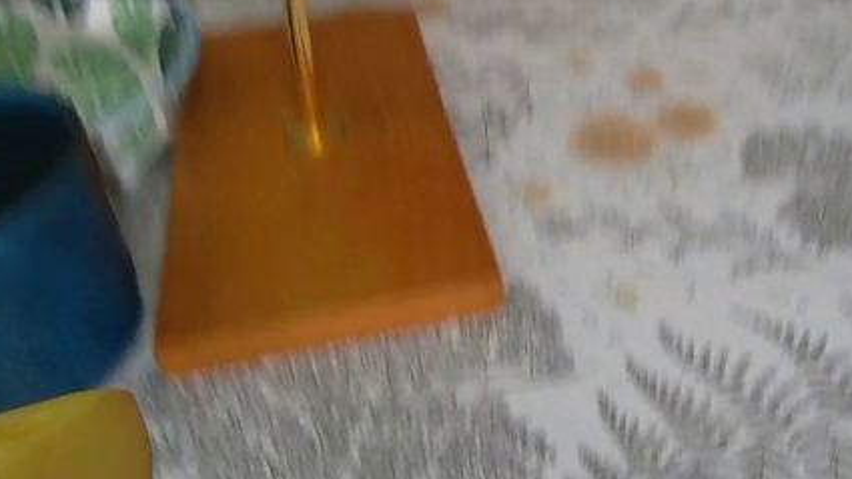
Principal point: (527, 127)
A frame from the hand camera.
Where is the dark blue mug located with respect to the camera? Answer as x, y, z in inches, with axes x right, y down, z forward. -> (-5.6, 1.9, 8.4)
